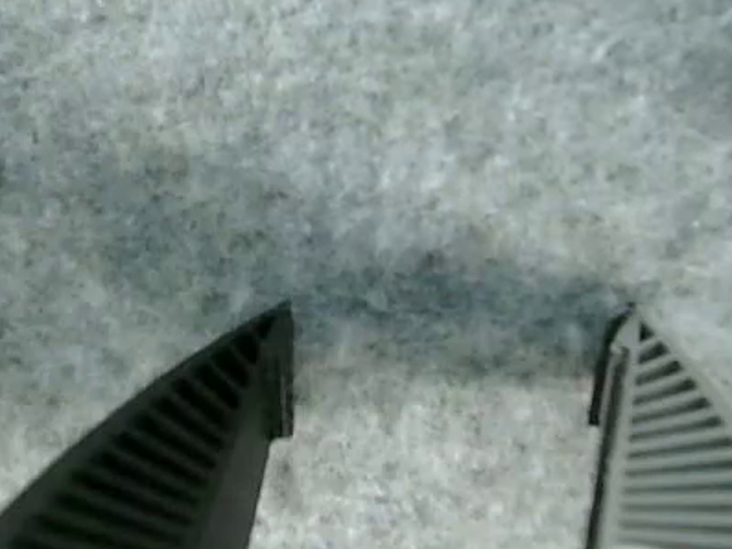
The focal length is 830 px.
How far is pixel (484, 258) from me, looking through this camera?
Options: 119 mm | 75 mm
119 mm
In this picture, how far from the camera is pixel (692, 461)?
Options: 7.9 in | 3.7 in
3.7 in
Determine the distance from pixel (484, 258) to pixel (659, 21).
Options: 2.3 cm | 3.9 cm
3.9 cm
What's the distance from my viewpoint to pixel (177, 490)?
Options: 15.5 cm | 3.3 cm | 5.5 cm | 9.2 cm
9.2 cm
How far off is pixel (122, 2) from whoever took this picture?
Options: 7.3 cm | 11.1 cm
11.1 cm
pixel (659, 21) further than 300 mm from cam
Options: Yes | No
No
